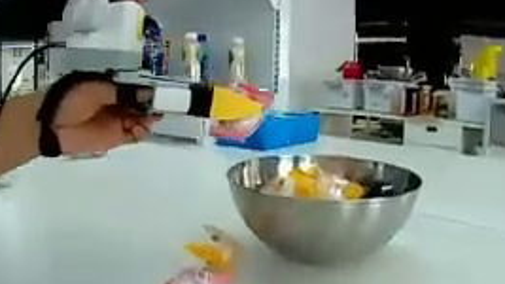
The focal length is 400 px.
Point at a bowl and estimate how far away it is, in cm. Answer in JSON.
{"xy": [311, 231], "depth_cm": 33.2}
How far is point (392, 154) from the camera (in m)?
1.075
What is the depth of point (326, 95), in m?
3.101
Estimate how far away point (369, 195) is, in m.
0.428
